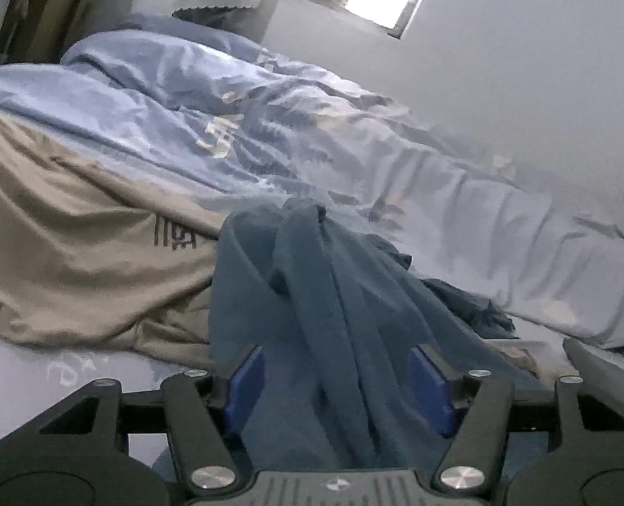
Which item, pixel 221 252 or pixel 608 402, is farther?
pixel 221 252

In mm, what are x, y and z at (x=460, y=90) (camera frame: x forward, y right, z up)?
(1323, 506, 564)

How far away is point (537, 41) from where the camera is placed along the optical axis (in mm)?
1241

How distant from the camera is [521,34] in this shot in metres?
1.240

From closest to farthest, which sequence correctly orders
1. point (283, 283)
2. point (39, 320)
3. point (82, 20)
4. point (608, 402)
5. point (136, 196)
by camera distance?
point (608, 402) → point (39, 320) → point (283, 283) → point (136, 196) → point (82, 20)

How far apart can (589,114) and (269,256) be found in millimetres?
1567

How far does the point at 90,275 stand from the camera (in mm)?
273

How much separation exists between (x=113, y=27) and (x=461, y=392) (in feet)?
5.182

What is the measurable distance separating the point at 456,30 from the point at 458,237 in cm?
84.6

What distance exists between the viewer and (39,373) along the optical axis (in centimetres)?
20.4

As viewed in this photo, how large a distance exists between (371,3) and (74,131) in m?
1.190

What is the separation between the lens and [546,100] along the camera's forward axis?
130.8cm

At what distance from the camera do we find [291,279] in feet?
0.945

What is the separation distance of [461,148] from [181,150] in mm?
806

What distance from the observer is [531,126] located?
134.2 cm

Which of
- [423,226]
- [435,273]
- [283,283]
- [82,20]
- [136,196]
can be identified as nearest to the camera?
[283,283]

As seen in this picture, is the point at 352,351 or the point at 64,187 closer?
the point at 352,351

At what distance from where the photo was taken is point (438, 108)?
4.418 ft

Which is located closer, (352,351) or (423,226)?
(352,351)

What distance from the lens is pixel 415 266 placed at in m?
0.741

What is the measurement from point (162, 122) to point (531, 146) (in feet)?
4.093

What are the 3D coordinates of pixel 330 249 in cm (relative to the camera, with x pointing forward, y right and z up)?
(34.4, 1.5, 0.3)

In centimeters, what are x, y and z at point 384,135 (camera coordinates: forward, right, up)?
(96.7, 16.9, 27.8)
